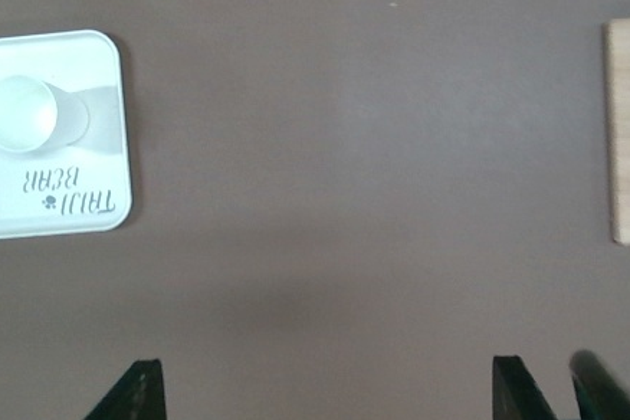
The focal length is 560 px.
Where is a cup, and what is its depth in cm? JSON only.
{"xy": [19, 114], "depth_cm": 58.6}
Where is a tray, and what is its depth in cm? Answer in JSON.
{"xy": [61, 213], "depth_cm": 61.8}
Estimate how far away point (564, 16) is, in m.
0.601
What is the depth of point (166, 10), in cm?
61.5
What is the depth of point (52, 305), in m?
0.621
